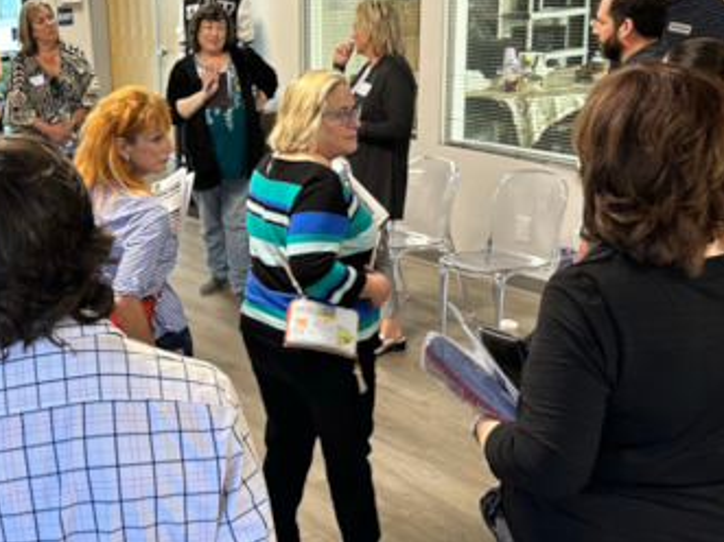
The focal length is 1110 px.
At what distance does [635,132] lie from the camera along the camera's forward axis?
1.68 m

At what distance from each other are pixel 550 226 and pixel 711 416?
12.2ft

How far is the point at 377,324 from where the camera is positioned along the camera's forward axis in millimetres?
3145

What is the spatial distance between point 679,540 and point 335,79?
5.61 ft

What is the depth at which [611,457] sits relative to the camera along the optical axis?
1.74 metres

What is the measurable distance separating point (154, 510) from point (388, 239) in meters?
4.19

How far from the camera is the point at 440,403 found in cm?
495

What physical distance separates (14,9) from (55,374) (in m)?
9.60

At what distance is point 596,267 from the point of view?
66.4 inches

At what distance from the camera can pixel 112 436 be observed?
1.24 m

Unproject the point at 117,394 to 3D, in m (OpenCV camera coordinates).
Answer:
(-0.28, 0.14, 1.25)

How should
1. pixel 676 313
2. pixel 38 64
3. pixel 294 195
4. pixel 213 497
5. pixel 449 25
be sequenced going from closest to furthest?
pixel 213 497 → pixel 676 313 → pixel 294 195 → pixel 38 64 → pixel 449 25

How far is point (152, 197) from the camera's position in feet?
10.3

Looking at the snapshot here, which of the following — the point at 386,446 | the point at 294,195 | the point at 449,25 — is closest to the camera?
the point at 294,195

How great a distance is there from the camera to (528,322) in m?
5.92

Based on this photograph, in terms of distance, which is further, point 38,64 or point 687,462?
point 38,64

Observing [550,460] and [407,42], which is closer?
[550,460]

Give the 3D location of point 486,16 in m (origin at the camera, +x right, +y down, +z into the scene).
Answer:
(0.69, -1.46, 6.60)

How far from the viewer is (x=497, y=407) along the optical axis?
2.03 metres

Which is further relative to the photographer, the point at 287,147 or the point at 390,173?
the point at 390,173

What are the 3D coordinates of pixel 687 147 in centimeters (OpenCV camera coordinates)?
(45, -17, 167)

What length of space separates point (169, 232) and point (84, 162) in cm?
32

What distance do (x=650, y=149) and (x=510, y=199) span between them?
3868mm
